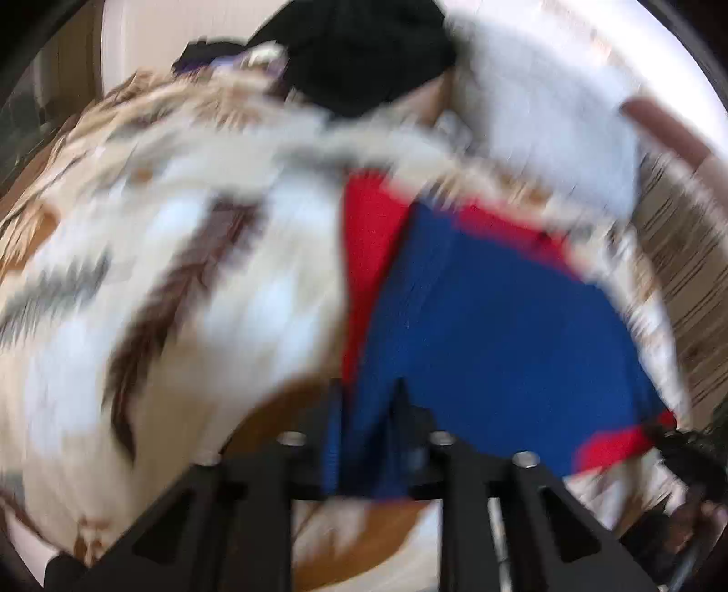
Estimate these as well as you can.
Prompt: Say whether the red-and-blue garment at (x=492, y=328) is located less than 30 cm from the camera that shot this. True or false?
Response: true

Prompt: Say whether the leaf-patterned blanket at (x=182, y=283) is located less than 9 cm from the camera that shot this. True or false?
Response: false

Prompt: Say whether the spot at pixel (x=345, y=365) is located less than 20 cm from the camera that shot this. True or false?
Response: true

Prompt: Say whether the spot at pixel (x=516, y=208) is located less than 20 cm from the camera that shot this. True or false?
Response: false

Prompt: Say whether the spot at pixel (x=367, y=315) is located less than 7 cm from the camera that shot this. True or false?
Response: false

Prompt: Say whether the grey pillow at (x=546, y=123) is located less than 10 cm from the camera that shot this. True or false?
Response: false

